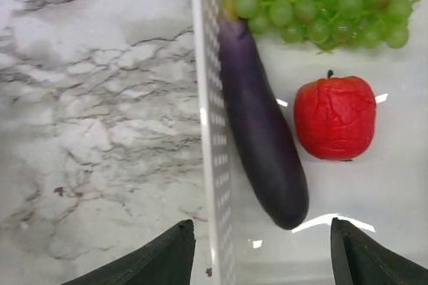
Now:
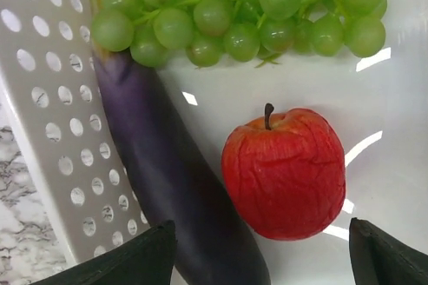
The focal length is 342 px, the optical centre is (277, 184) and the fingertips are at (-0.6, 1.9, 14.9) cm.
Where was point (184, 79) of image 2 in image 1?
[270, 53]
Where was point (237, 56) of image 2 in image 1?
[315, 37]
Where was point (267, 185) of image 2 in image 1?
[337, 106]
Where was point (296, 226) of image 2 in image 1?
[348, 140]
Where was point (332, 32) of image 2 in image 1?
[376, 33]
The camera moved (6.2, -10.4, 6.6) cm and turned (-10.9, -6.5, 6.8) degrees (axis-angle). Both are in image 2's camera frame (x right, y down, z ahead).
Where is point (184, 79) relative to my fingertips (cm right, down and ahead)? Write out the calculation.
Match in image 1: (270, 53)
Lens distortion: small
Corrected for the turn = (270, 53) rotated by (10.9, 6.5, -6.8) degrees = (289, -29)
Parallax in y = -29 - 79 = -108 px
Pixels from centre = -29 - 184 = -213 px
Depth = (focal length · move down - pixels from centre · move ahead) / parallax = (342 · (-10.4) - (-213) · 6.6) / (-108) = (-3556.8 - (-1405.8)) / (-108) = -2151 / (-108) = 19.9 cm
Right of the camera = (x - centre x) · depth / focal length = (184 - 277) · 19.9 / 342 = -5.4 cm
Down from the camera = (y - centre y) · depth / focal length = (79 - 184) · 19.9 / 342 = -6.1 cm
Offset = (right, down, depth) - fingertips = (-5.4, -6.1, 19.9) - (-0.6, 1.9, 14.9) = (-4.8, -8.0, 5.0) cm
Between the fingers? no
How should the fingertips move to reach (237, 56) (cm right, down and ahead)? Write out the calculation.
Match in image 1: (315, 37)
Lens distortion: small
Corrected for the turn = (315, 37) rotated by (10.9, 6.5, -6.8) degrees = (337, -58)
Parallax in y = -58 - 56 = -114 px
Pixels from centre = -58 - 184 = -242 px
Depth = (focal length · move down - pixels from centre · move ahead) / parallax = (342 · (-10.4) - (-242) · 6.6) / (-114) = (-3556.8 - (-1597.2)) / (-114) = -1959.6 / (-114) = 17.2 cm
Right of the camera = (x - centre x) · depth / focal length = (237 - 277) · 17.2 / 342 = -2.0 cm
Down from the camera = (y - centre y) · depth / focal length = (56 - 184) · 17.2 / 342 = -6.4 cm
Offset = (right, down, depth) - fingertips = (-2.0, -6.4, 17.2) - (-0.6, 1.9, 14.9) = (-1.4, -8.3, 2.3) cm
Between the fingers? no
